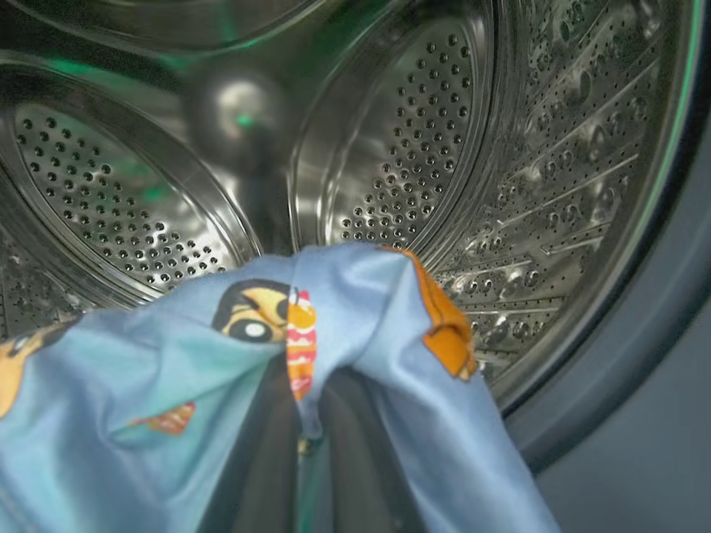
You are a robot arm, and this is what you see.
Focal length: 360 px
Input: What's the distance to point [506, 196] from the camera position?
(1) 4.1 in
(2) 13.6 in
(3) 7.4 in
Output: 2
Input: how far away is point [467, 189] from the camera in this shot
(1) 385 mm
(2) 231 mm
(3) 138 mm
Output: 1
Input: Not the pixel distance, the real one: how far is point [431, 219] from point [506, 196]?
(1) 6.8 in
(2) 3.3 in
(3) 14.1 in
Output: 2
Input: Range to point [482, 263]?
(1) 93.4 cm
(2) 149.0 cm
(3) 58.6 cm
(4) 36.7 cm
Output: 4
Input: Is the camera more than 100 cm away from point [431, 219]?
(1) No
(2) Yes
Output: 1
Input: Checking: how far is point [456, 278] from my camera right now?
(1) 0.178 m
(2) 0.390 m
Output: 2
